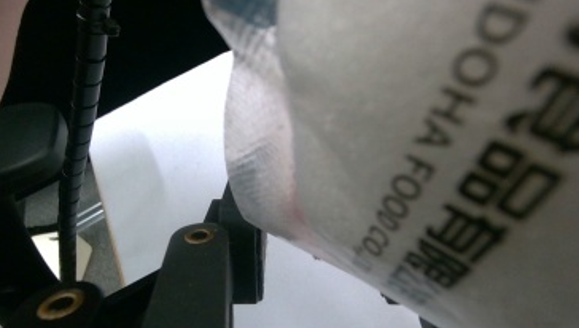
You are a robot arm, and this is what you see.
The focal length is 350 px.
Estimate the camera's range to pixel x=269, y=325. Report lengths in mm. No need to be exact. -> Approximately 204 millimetres
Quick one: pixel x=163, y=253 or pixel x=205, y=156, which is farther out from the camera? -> Pixel x=205, y=156
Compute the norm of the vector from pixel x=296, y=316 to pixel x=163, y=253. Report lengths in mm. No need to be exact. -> Approximately 112 millimetres
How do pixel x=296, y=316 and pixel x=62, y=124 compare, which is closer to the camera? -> Pixel x=296, y=316
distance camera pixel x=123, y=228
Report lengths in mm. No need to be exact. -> Approximately 279 millimetres
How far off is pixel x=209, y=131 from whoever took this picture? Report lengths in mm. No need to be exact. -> Approximately 329 millimetres
